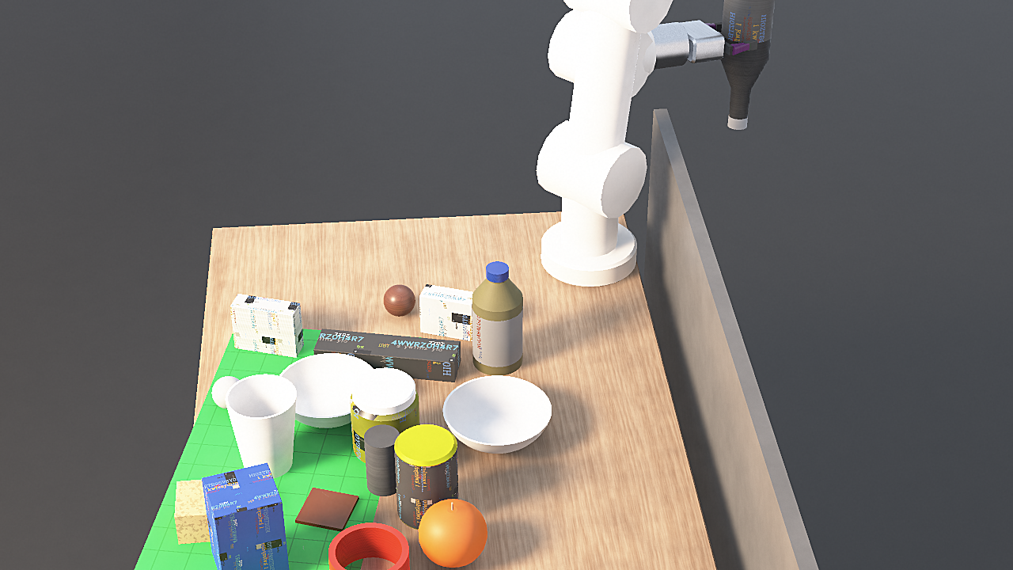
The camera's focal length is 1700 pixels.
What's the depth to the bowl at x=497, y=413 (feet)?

7.2 feet

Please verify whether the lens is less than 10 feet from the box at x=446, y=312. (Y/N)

Y

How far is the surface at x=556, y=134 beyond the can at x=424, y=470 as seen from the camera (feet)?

1.4 feet

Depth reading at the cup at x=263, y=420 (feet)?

6.7 feet

